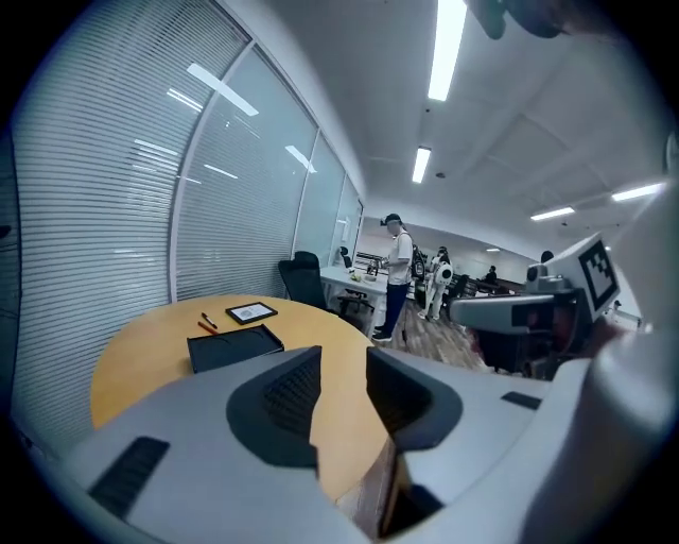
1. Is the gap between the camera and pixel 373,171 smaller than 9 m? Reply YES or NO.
YES
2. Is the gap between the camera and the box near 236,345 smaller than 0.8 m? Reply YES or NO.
YES
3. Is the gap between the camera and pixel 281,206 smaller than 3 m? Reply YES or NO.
YES
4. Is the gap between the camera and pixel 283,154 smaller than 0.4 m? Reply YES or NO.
NO
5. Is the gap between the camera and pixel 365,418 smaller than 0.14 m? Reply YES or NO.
NO
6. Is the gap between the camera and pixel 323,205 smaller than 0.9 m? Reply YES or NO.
NO
